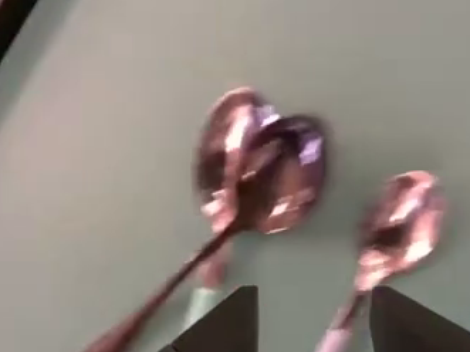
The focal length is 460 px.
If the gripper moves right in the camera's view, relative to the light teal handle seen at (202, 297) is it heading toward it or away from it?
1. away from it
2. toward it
1
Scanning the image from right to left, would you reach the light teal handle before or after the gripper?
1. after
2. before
1
